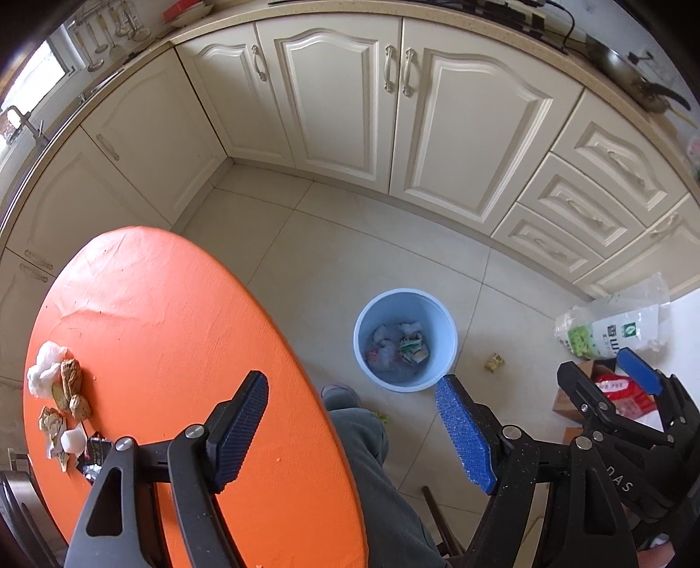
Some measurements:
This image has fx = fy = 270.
### What depth would a depth sensor at the camera report for the surface at <314, 254>? Report lengths in cm.
97.2 cm

### Please tell me whether the surface at <434, 256> or the surface at <399, 297> is farther from the camera.
the surface at <434, 256>

### How much farther away does the surface at <138, 185> sit than the surface at <165, 306>? Report lengths in cm.
51.0 cm

### Camera-to-surface at <271, 244> range? Report lengths in cm.
99.5 cm

### Guess how far the surface at <240, 249> is from the lens. Report lengths in cm.
99.7 cm

